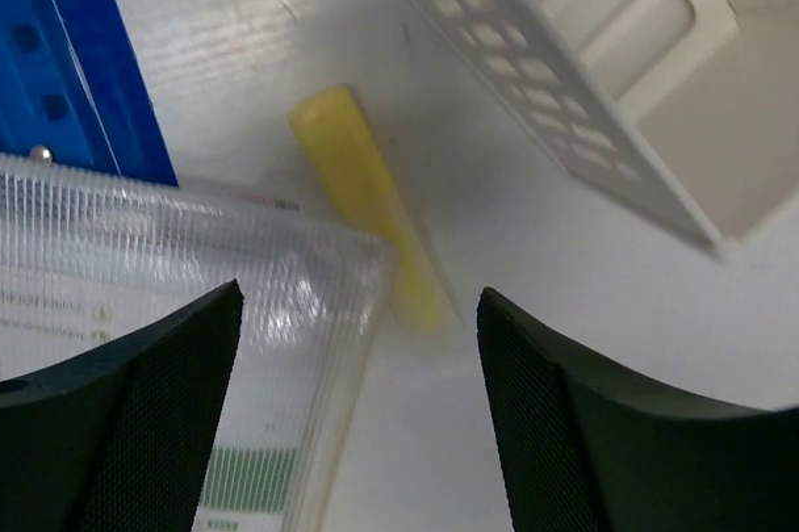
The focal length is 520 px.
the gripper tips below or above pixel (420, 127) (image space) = below
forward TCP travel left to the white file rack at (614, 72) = 3.4 inches
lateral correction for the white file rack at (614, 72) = right by 3.7 inches
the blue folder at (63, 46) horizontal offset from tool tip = left by 3.8 inches
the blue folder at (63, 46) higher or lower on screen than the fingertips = higher
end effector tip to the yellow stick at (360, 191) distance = 1.9 inches
